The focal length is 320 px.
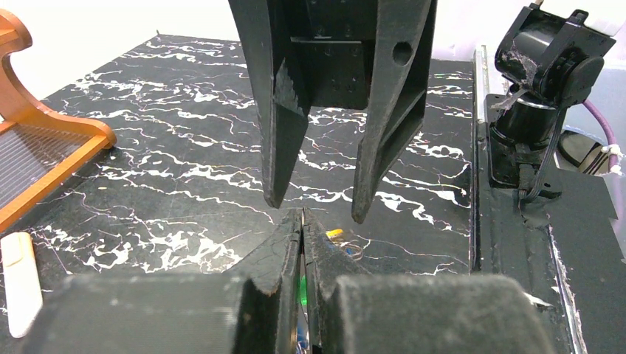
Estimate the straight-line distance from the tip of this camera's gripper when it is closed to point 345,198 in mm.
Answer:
206

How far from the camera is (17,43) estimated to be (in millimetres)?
347

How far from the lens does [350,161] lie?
396 mm

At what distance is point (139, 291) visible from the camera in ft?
0.105

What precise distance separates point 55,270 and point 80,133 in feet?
0.674

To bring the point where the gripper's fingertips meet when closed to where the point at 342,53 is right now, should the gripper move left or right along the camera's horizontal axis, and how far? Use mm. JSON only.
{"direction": "right", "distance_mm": 20}

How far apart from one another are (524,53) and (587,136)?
18.7cm

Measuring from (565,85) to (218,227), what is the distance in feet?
1.214

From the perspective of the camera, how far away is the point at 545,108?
13.54 inches

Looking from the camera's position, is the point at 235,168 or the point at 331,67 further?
the point at 235,168

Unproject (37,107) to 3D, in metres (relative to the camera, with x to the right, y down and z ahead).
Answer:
(-0.362, -0.098, 0.423)

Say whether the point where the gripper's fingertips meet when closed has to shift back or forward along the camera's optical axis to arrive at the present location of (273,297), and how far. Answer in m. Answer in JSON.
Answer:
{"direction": "back", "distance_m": 0.106}

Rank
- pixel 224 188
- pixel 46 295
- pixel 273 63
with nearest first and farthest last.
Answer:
pixel 273 63 → pixel 46 295 → pixel 224 188

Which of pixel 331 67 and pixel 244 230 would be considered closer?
pixel 331 67

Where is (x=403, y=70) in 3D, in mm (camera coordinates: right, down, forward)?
(39, -45, 130)

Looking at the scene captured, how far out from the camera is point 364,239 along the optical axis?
0.311 metres

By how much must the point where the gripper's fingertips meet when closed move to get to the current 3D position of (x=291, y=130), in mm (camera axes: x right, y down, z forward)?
(-7, -45, 28)

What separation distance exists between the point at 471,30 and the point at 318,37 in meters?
0.569

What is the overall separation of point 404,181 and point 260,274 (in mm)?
315

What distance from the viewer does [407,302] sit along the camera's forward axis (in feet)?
0.103

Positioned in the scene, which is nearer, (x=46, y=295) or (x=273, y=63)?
(x=273, y=63)

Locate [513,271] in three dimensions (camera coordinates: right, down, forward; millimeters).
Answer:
(184, 81, 282)

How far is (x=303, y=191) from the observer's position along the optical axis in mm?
362

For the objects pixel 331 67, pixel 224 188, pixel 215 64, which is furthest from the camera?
pixel 215 64

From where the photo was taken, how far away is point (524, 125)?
1.205 ft

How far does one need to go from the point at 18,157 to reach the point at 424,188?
514 millimetres

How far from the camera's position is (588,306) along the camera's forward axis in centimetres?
25.2
